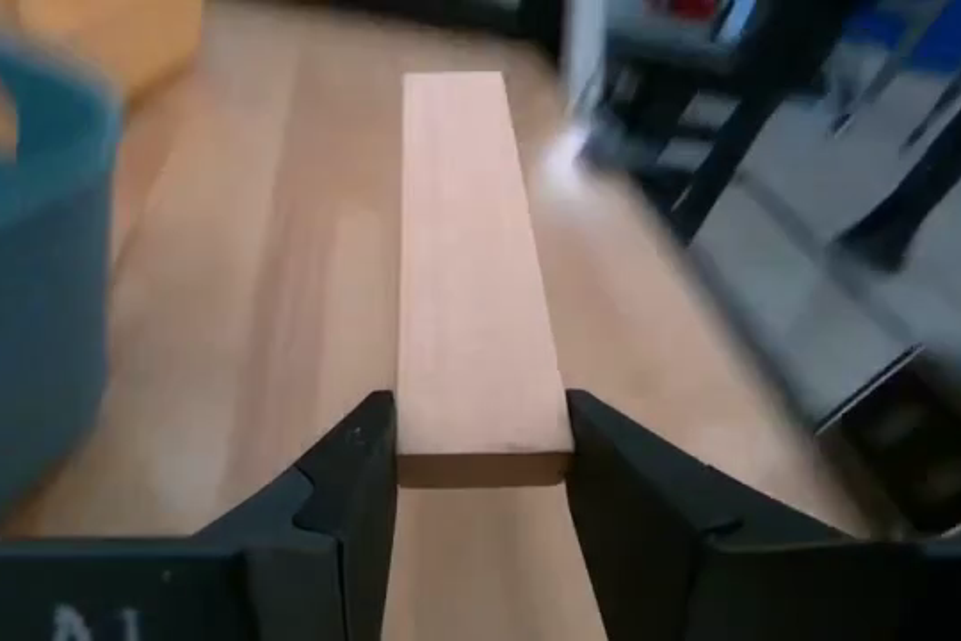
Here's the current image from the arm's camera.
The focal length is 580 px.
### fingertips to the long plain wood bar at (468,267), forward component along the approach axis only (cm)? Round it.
3

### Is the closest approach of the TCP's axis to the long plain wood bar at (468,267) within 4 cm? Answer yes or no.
yes

